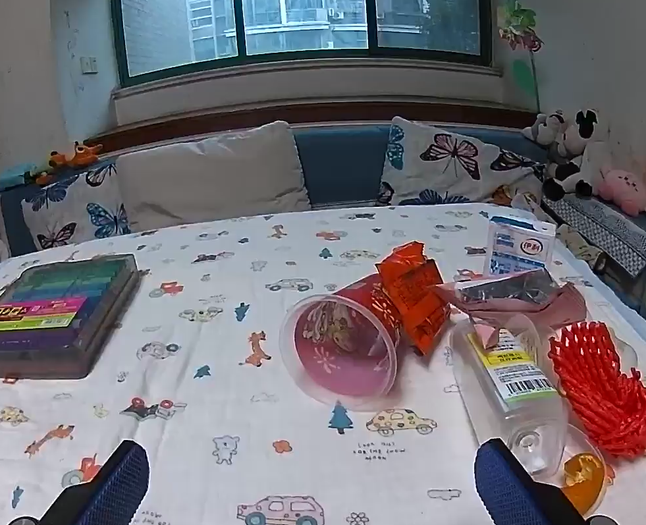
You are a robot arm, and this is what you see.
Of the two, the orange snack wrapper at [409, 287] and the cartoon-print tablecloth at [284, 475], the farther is the orange snack wrapper.
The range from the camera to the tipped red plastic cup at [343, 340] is 0.331 metres.
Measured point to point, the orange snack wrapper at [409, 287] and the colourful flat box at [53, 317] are 0.357 metres apart.
